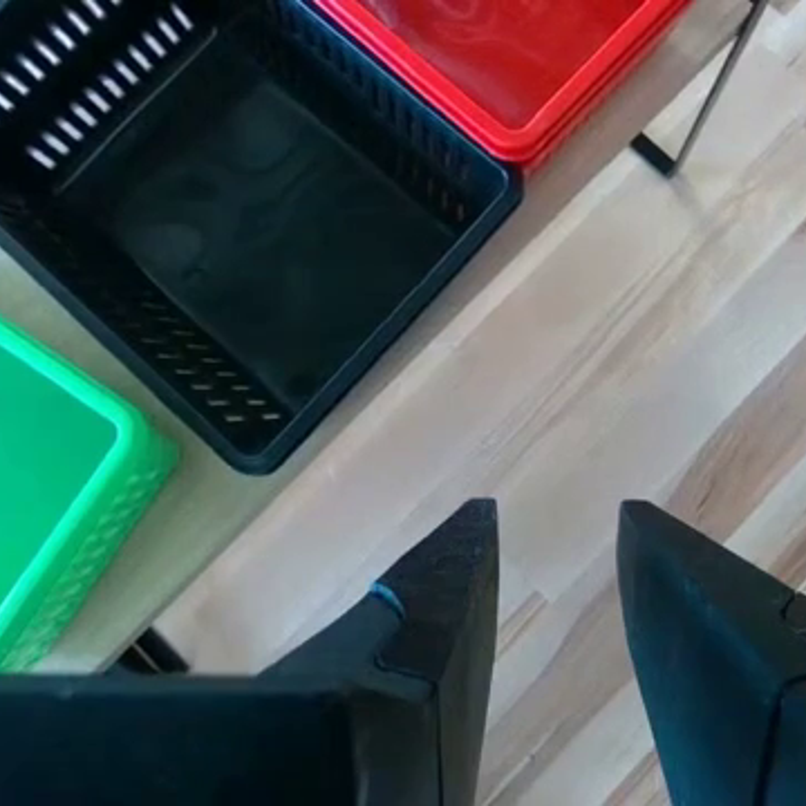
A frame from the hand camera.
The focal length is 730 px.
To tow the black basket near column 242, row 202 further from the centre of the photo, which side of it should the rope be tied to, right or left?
Left
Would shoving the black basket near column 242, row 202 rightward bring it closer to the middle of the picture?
Yes
